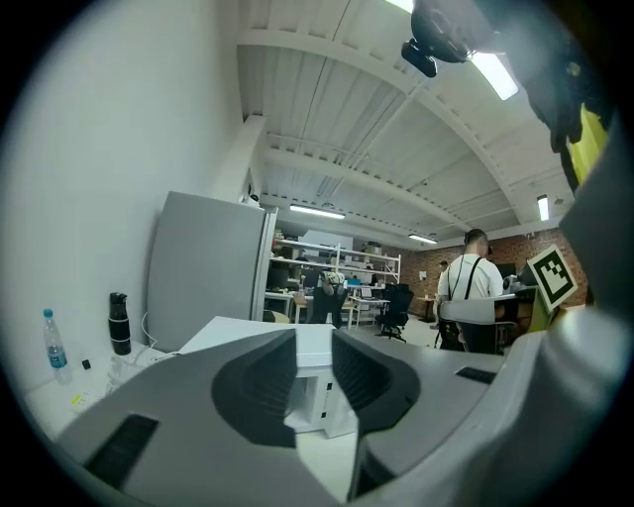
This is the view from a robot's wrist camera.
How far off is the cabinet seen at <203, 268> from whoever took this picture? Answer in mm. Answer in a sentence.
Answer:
In camera coordinates, the cabinet seen at <203, 268> has a depth of 552 millimeters.
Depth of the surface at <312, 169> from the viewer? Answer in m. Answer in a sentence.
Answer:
From the viewpoint of this photo, the surface at <312, 169> is 2.140 meters away.
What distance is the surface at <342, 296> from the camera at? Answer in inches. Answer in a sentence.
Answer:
The surface at <342, 296> sits 84.6 inches from the camera.
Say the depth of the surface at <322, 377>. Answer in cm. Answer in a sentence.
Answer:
The estimated depth of the surface at <322, 377> from the camera is 27.6 centimeters.
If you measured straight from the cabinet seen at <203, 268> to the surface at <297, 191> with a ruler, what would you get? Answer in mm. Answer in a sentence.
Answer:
The 3D distance between the cabinet seen at <203, 268> and the surface at <297, 191> comes to 3018 millimeters.
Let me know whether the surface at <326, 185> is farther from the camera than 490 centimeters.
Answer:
No.
